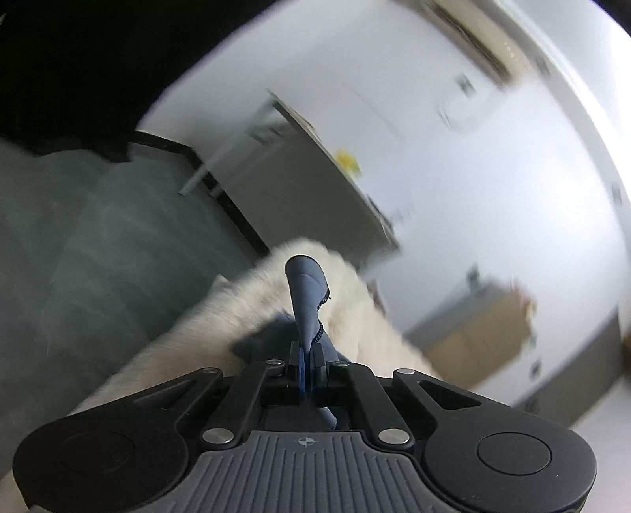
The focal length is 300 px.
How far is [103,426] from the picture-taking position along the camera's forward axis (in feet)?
0.162

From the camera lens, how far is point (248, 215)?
1775mm

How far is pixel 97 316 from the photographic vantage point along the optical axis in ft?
1.988

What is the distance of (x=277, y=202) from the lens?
1.741 metres

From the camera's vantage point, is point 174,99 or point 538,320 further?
point 538,320

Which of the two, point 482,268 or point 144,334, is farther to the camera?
point 482,268

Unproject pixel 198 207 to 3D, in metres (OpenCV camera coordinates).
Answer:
(-0.636, -0.276, 1.525)

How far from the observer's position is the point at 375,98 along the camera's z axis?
5.247ft

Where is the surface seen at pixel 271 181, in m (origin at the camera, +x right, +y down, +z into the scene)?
(-0.261, -0.452, 1.733)

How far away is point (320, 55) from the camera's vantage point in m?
1.618

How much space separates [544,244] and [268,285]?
194.2cm

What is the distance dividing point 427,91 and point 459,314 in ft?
4.363

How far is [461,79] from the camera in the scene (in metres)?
1.488

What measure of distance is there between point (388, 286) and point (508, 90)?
1578 millimetres

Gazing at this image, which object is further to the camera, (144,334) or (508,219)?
(508,219)

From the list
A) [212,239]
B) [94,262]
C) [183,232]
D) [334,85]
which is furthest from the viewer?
[334,85]

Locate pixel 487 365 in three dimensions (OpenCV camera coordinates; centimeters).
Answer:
(90.0, 54.0, 127.7)

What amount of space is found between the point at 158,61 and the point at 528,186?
208.9 centimetres

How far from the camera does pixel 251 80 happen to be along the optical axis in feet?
5.245

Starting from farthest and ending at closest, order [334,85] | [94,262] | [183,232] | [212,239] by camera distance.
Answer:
[334,85], [212,239], [183,232], [94,262]

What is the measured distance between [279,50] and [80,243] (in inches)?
60.50

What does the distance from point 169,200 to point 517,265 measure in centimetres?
203.0

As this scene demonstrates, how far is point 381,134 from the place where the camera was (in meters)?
1.619
